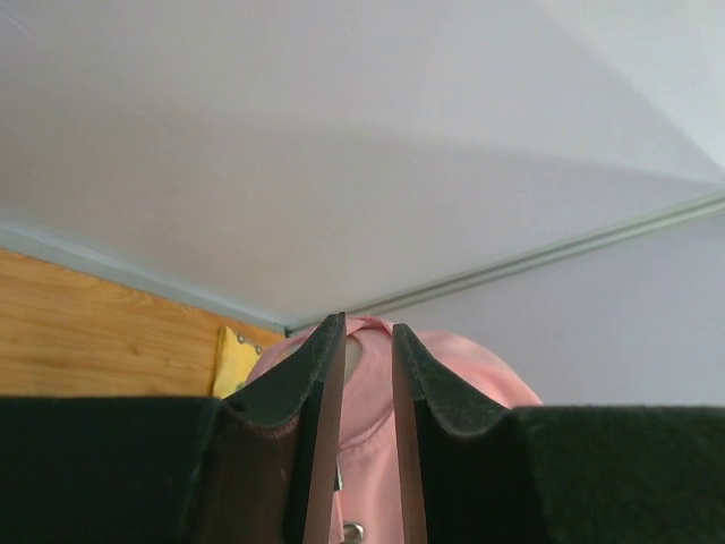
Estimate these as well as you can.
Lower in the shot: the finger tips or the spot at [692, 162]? the finger tips
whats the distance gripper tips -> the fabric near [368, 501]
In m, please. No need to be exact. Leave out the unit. 0.11
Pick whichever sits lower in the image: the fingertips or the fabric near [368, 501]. the fabric near [368, 501]
